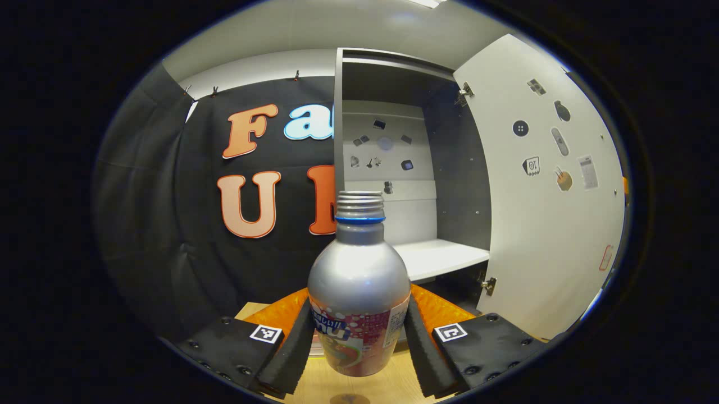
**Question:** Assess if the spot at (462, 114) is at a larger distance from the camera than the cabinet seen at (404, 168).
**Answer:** No.

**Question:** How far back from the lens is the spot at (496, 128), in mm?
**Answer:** 294 millimetres.

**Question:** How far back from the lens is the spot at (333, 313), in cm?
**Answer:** 8.2 centimetres.

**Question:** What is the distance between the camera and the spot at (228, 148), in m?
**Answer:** 0.628 metres.

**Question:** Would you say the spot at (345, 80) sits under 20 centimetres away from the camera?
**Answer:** No.

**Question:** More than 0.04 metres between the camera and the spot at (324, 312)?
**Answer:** Yes.

